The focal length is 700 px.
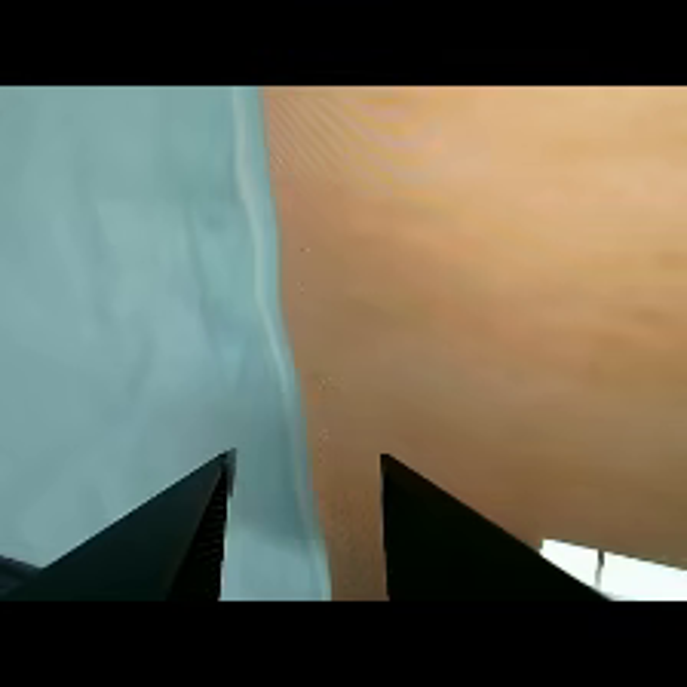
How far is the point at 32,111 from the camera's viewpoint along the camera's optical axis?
0.863 ft

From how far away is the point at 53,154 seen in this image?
10.53 inches

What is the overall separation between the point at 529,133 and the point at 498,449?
0.103m

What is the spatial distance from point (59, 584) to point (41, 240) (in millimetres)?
187

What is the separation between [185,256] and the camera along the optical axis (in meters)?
0.262

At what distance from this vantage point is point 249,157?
0.234 m

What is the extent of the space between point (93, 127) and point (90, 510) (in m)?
0.192

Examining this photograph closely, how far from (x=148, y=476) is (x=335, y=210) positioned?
162 mm

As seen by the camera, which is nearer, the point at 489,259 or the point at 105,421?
the point at 489,259

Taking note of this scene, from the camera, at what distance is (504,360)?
0.228 metres

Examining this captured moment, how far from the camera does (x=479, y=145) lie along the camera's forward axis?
0.202m

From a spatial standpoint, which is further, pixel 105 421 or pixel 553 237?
pixel 105 421

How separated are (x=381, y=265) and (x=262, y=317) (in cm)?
5.2

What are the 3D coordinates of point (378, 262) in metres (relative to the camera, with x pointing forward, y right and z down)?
(0.231, 0.027, -0.039)

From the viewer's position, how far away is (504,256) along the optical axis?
0.213 m

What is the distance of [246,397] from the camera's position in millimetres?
281

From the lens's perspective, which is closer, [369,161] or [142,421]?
[369,161]

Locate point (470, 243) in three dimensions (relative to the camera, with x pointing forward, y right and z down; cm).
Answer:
(21.6, 5.3, -4.2)

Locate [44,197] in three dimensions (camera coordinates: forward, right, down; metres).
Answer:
(0.278, -0.100, -0.073)

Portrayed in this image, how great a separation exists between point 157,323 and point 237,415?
0.049 m

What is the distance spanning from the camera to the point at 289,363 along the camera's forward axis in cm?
26.4
